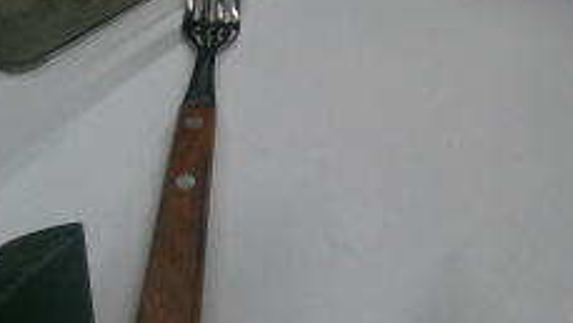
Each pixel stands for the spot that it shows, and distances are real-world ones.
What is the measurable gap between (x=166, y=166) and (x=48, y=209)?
3.8 cm

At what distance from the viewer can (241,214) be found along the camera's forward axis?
0.552 ft

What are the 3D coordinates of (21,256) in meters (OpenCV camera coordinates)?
(-0.038, 0.014, 0.077)

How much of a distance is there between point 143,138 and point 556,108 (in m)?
0.164

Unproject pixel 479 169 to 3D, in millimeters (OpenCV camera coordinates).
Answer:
(68, 3, 193)

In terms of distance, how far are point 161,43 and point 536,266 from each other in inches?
6.48

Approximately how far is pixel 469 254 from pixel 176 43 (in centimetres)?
14.3

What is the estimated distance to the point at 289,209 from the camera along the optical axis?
0.171 meters

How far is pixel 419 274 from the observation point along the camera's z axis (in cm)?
15.8

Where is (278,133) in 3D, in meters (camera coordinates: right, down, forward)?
(-0.003, -0.009, 0.196)

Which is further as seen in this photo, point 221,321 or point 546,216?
point 546,216

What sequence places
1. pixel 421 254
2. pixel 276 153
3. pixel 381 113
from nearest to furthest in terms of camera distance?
1. pixel 421 254
2. pixel 276 153
3. pixel 381 113

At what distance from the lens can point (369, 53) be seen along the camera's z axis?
0.782 ft

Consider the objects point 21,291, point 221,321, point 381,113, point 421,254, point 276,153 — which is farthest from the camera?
point 381,113

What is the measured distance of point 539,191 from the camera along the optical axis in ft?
0.616

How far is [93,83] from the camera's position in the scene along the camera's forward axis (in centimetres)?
20.6

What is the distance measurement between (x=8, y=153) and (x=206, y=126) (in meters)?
0.064

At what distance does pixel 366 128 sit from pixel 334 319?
0.081 metres

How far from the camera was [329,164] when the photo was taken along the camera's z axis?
188mm

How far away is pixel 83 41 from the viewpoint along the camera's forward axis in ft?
0.737

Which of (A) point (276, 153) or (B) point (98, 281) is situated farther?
(A) point (276, 153)

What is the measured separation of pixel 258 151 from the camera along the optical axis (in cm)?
18.9

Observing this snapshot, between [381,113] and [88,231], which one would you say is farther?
[381,113]
